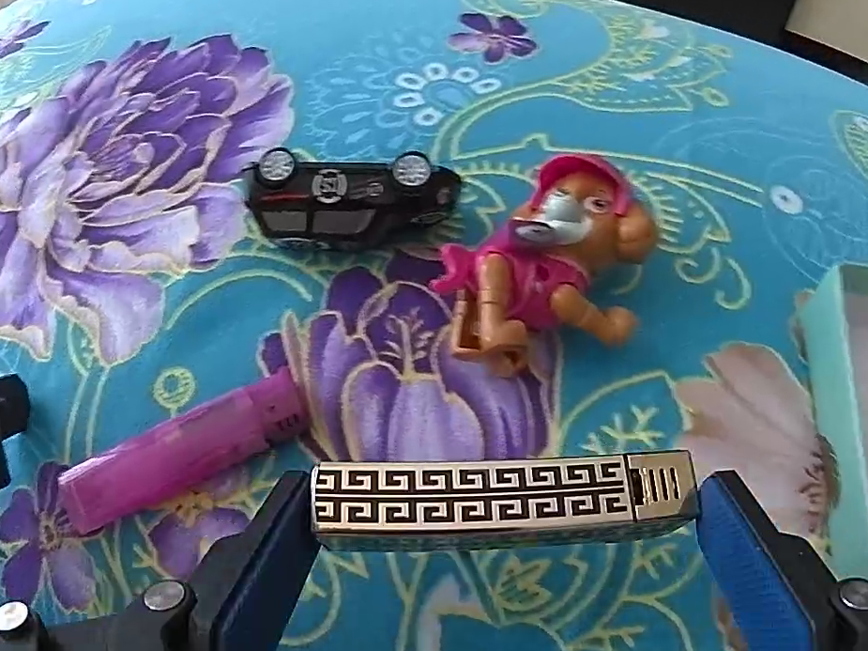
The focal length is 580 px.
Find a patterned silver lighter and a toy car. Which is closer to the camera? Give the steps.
Patterned silver lighter: at (390, 504), depth ~ 10.7 cm
Toy car: at (301, 204), depth ~ 16.8 cm
Compare the depths: 10.7 < 16.8
Closer: patterned silver lighter
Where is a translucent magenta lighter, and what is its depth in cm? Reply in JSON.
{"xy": [213, 437], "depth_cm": 14.1}
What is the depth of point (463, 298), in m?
0.167
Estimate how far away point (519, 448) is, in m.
0.160
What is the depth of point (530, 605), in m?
0.136
